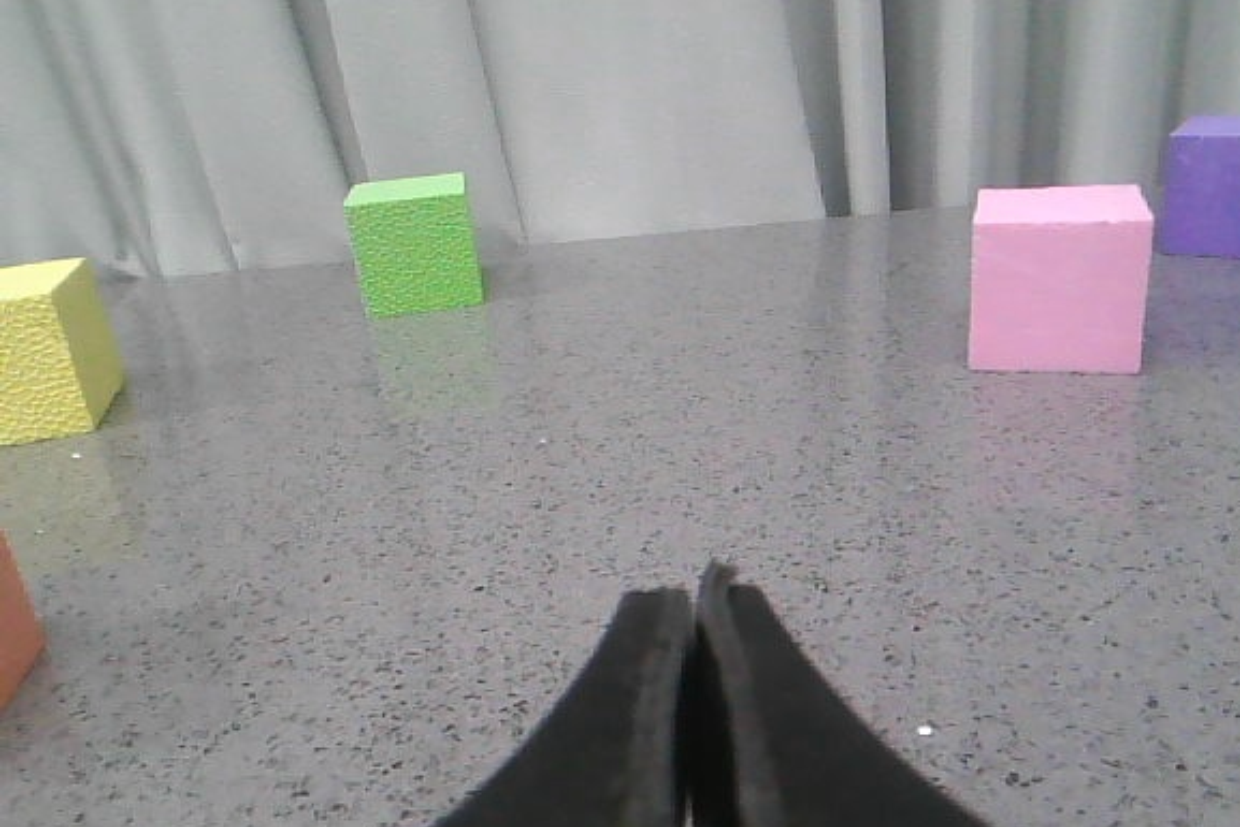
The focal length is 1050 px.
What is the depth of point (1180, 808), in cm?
20.5
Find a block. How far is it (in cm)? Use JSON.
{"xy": [1062, 254], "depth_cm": 39.1}
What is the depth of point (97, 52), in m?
0.64
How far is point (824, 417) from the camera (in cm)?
39.0
